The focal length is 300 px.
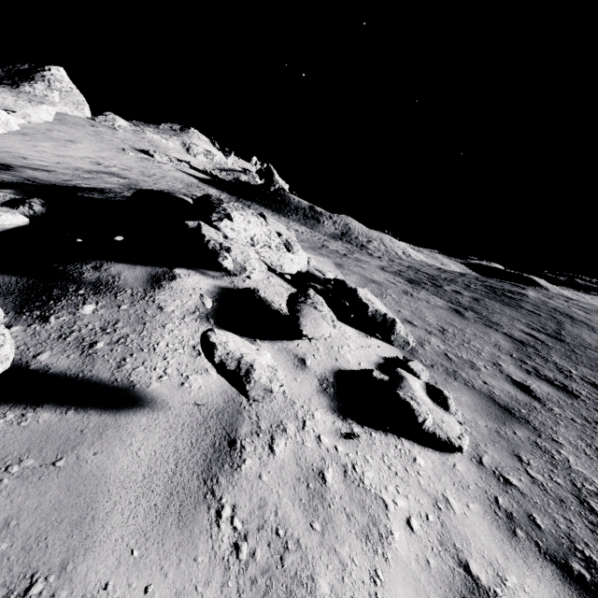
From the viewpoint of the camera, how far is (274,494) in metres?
1.96

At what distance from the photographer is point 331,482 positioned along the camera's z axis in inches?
86.7

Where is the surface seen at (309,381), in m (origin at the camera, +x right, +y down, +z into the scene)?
(0.11, 0.86, 3.13)

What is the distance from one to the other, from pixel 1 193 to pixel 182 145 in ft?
176

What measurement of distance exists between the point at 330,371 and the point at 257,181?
50597mm

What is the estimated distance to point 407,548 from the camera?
2.00m

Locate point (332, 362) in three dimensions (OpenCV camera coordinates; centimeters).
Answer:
(40, 76, 362)

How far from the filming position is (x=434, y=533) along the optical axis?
2.18 m

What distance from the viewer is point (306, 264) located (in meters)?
6.05

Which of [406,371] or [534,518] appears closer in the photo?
[534,518]

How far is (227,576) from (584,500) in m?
3.50

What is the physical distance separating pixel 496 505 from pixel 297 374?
209 cm

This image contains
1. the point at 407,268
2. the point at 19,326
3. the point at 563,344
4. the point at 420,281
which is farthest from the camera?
the point at 407,268

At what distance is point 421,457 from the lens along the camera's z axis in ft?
9.21

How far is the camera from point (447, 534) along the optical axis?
2203 mm

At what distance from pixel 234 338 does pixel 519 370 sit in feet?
19.1

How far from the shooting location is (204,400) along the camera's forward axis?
239 centimetres

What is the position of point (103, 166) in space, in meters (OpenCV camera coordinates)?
(-15.22, -10.28, 23.25)

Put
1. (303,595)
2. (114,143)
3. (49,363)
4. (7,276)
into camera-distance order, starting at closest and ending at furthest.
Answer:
(303,595), (49,363), (7,276), (114,143)

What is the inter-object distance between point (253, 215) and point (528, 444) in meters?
4.67

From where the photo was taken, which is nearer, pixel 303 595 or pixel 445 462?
pixel 303 595

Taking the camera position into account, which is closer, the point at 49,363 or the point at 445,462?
the point at 49,363
